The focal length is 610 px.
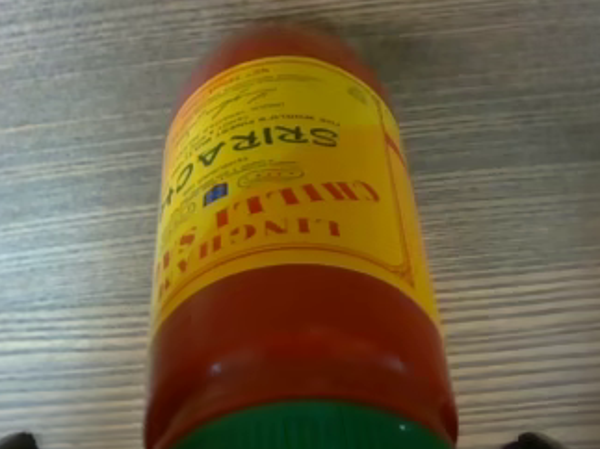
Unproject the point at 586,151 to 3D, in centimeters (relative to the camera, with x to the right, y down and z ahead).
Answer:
(9.6, -2.5, 20.6)

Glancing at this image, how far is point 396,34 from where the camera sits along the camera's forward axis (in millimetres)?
184

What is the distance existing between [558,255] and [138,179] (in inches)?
6.16

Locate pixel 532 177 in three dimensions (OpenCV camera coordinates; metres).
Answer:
(0.080, -0.016, 0.211)

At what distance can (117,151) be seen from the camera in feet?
0.66

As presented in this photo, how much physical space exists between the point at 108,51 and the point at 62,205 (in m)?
0.06

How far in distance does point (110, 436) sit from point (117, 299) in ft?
0.28

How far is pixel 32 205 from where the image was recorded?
0.21 meters

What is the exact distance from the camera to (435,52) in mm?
187

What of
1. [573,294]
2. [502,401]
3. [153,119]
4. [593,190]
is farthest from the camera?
[502,401]

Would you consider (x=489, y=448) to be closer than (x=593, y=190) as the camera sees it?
No

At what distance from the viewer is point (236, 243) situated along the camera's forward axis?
94 mm

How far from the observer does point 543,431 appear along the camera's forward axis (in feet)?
0.93

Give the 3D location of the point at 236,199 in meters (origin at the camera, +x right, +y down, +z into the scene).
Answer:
(-0.011, -0.004, 0.101)

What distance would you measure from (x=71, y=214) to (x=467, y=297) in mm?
153

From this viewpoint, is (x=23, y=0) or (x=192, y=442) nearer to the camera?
(x=192, y=442)

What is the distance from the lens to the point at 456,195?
0.700 ft

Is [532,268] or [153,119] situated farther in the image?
[532,268]

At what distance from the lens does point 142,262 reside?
22.3 centimetres

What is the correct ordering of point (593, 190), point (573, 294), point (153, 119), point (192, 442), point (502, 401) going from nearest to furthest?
point (192, 442) < point (153, 119) < point (593, 190) < point (573, 294) < point (502, 401)

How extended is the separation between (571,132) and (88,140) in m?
0.16

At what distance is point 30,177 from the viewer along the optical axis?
0.20 metres

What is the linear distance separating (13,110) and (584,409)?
26.7 centimetres
